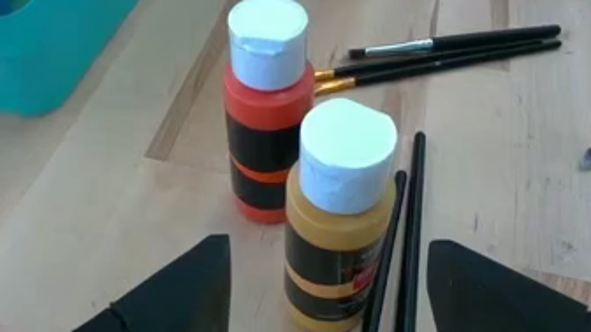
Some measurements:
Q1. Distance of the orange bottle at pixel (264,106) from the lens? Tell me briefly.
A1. Looks like 20.5 centimetres.

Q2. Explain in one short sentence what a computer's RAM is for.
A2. RAM temporarily holds the data and programs a computer is currently using.

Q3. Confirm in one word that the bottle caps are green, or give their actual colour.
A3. White

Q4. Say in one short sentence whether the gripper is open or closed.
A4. The gripper is open.

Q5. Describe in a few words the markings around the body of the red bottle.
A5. Wide black bands

